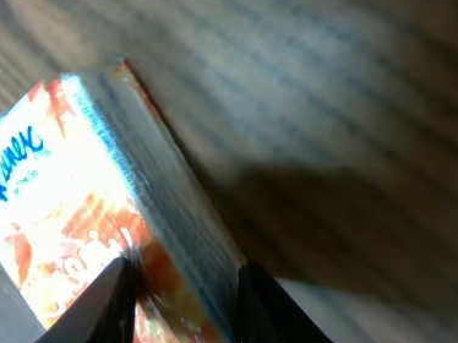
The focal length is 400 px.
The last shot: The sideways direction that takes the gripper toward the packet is left.
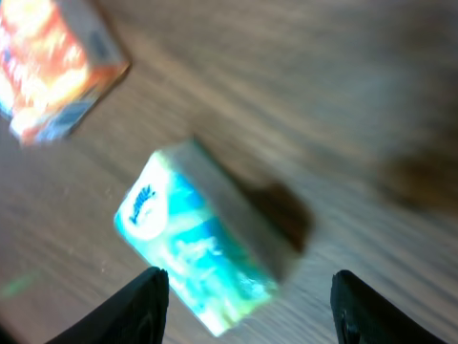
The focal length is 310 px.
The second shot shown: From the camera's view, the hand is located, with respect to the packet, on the right.
